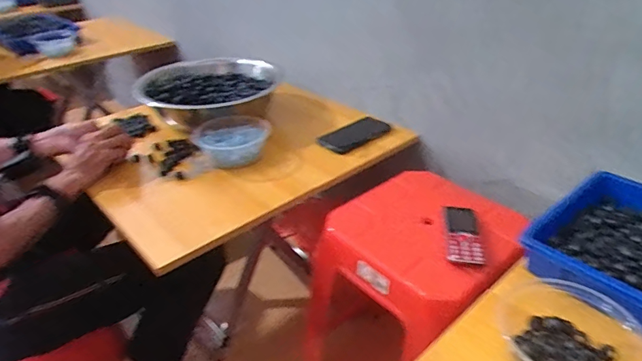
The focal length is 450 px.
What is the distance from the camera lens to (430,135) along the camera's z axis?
0.954 meters

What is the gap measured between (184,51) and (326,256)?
146.4 centimetres

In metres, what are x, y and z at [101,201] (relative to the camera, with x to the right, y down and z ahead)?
(-0.414, 0.040, 0.854)

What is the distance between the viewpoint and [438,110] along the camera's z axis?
93.0 cm

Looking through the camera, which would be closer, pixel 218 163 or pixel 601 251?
pixel 601 251

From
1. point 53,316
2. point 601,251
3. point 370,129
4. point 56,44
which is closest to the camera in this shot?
point 601,251

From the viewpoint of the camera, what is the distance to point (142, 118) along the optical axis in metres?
1.188

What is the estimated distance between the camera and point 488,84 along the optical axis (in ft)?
2.721

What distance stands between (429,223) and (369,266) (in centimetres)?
13.6

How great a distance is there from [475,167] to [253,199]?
44.9cm

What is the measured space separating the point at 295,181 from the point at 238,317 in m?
0.475

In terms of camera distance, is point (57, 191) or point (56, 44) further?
point (56, 44)

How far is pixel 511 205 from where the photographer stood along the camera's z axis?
0.851 metres

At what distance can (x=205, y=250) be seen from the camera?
0.707 meters

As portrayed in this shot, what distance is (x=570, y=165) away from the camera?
2.493 feet

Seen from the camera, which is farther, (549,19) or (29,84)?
(29,84)

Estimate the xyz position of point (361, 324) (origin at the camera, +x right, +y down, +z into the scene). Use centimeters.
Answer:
(10.2, 36.7, 115.4)

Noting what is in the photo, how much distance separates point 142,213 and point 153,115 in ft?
1.125

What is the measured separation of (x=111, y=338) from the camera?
85.2 centimetres

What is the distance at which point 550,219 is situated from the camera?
620mm

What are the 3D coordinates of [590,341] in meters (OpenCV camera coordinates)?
(0.295, 0.177, 0.497)

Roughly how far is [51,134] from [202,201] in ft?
1.099

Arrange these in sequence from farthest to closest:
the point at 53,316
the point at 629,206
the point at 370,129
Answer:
the point at 370,129 → the point at 53,316 → the point at 629,206
